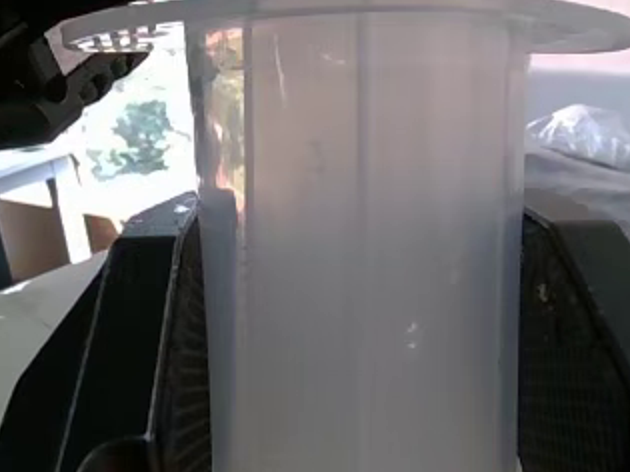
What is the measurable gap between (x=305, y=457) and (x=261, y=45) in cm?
4.3

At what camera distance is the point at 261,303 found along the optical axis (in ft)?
0.27

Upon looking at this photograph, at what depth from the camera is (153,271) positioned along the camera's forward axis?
0.262ft

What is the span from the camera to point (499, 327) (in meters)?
0.08

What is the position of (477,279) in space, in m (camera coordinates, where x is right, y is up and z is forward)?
(0.016, -0.004, 0.082)

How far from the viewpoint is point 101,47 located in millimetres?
95

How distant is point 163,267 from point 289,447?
2.3 cm

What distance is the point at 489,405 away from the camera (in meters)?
0.09

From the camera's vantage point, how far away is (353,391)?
0.08 metres

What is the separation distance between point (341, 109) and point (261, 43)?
0.01 meters

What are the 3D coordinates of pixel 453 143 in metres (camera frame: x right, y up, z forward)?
(0.013, 0.009, 0.078)

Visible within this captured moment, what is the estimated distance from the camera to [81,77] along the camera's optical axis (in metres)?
0.12

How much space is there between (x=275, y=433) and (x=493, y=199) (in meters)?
0.03

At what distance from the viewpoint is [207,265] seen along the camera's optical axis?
0.09 metres

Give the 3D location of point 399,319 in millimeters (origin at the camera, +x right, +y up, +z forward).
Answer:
(8, -8, 80)

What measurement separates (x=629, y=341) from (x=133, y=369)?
0.04 metres

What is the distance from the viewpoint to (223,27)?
8.0 cm

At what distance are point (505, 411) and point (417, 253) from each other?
21 millimetres
